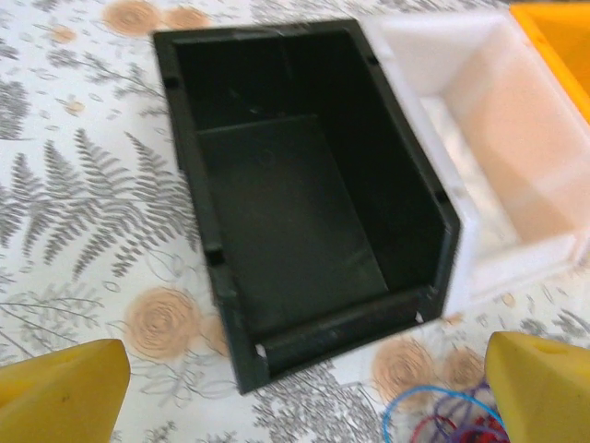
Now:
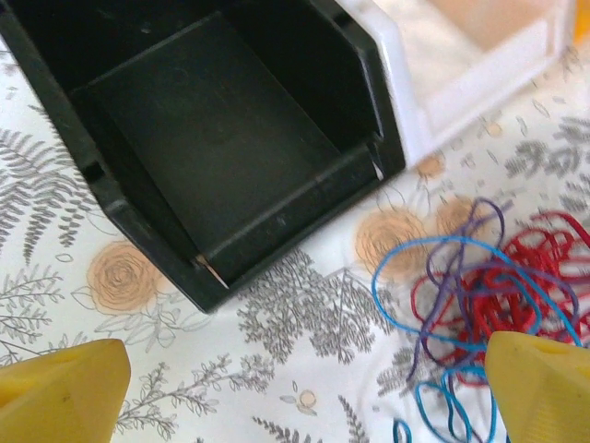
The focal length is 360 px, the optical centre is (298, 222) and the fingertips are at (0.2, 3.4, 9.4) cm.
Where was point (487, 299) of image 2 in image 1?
out of view
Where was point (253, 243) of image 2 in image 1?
[304, 346]
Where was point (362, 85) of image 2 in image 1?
[436, 248]
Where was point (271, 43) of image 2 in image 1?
[358, 167]
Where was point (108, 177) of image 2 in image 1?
[226, 265]
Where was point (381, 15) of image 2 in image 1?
[471, 204]
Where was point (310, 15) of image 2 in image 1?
[414, 178]
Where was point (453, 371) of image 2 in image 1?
out of view
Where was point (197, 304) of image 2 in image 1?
[241, 387]
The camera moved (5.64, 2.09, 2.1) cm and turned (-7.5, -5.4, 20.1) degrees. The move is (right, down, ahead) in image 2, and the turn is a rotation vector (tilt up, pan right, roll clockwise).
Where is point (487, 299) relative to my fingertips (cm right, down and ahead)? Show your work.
Match in image 1: out of view, so can't triangulate
Depth: about 16.4 cm
Right of the camera = (x - centre x) * depth / focal length = (487 - 298) * 16.4 / 360 = 8.6 cm
Down from the camera = (y - centre y) * depth / focal length = (299 - 222) * 16.4 / 360 = 3.5 cm
From the fingertips = (right, down, depth) - fingertips = (8.6, 3.5, 16.4) - (0.2, 3.4, 9.4) = (8.4, 0.1, 7.0) cm
Between the fingers? no
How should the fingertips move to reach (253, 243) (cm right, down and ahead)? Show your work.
Match in image 1: (304, 346)
Lens distortion: small
Without the rotation = (304, 346) rotated by (7.5, 5.4, -20.1) degrees = (370, 282)
Parallax in x = 370 - 253 = 117 px
Pixels from centre = 370 - 298 = 72 px
Depth = (focal length * move right - pixels from centre * move ahead) / parallax = (360 * 5.64 - 72 * 2.1) / 117 = (2030.4 - 151.2) / 117 = 1879.2 / 117 = 16.1 cm
Right of the camera = (x - centre x) * depth / focal length = (253 - 298) * 16.1 / 360 = -2.0 cm
Down from the camera = (y - centre y) * depth / focal length = (243 - 222) * 16.1 / 360 = 0.9 cm
From the fingertips = (right, down, depth) - fingertips = (-2.0, 0.9, 16.1) - (0.2, 3.4, 9.4) = (-2.2, -2.5, 6.7) cm
Between the fingers? no
